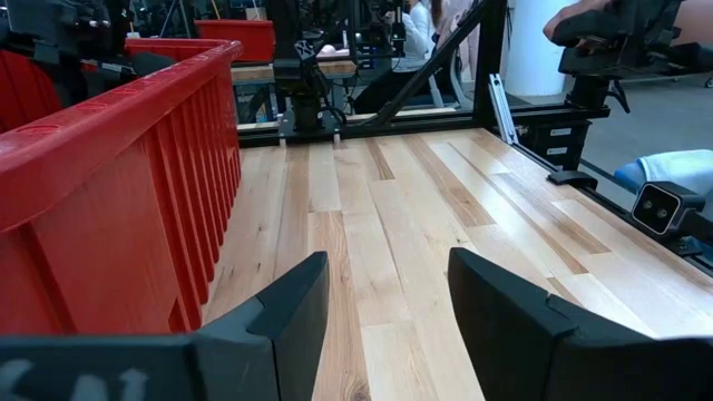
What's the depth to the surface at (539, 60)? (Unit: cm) Close to 337.9 cm.
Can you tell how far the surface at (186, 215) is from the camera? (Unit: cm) Its depth is about 25.4 cm.
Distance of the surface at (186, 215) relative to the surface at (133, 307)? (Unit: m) Approximately 0.096 m.
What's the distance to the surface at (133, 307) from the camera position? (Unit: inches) Close to 6.6 in.
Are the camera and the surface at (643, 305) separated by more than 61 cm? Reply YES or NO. NO.
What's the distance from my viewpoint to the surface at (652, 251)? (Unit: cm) Roughly 36.7 cm.
